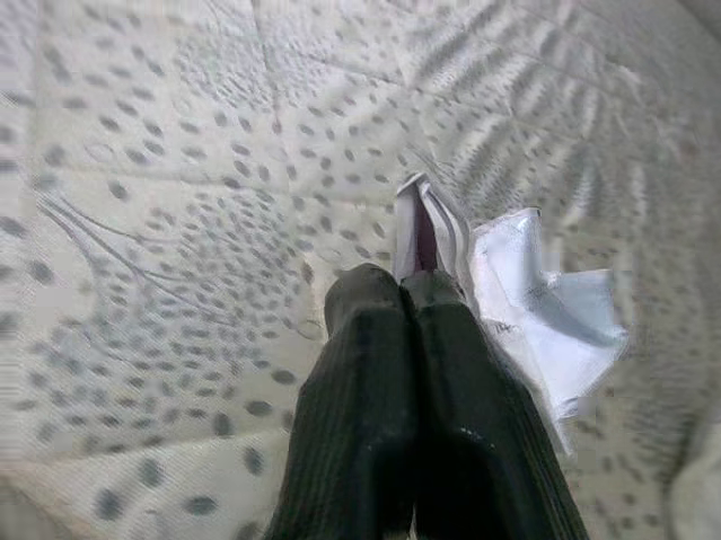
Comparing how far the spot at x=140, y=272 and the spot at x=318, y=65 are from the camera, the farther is the spot at x=318, y=65.
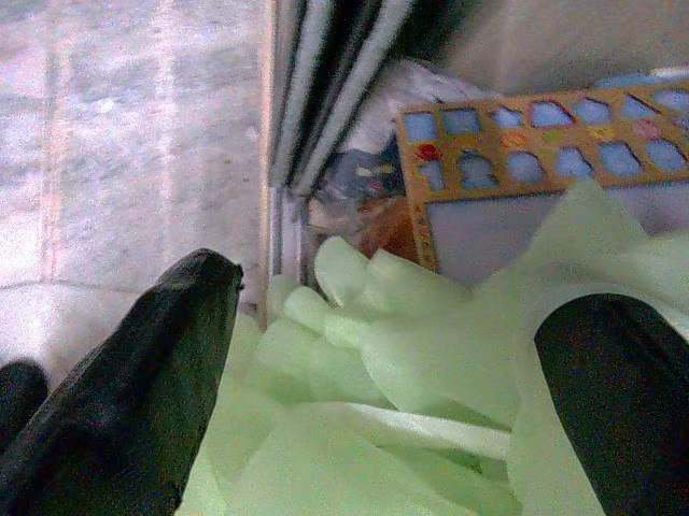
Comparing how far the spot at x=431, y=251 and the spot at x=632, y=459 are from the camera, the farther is the spot at x=431, y=251.
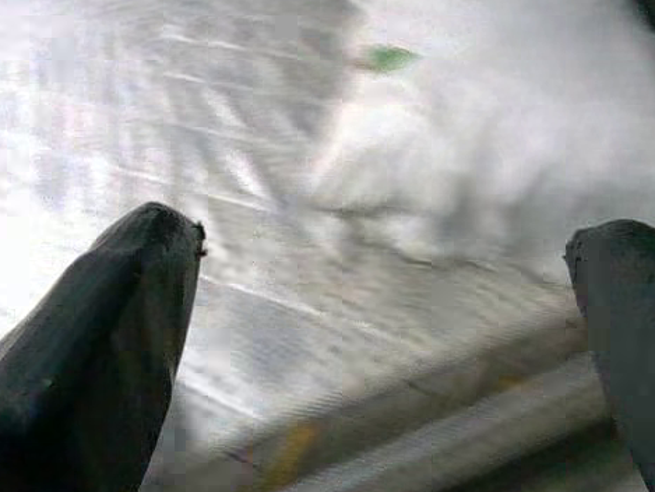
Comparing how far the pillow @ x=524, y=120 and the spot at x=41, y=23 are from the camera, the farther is the spot at x=41, y=23.
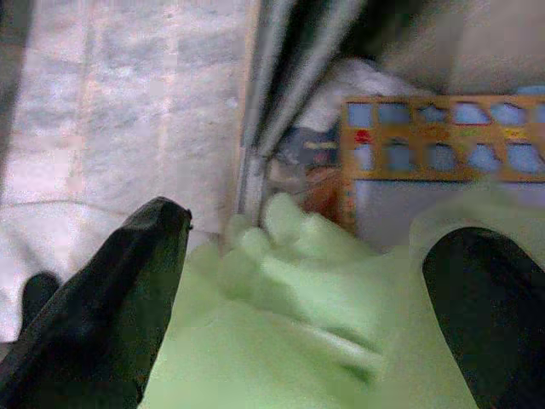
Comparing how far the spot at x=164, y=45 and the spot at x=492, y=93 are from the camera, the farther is the spot at x=164, y=45.
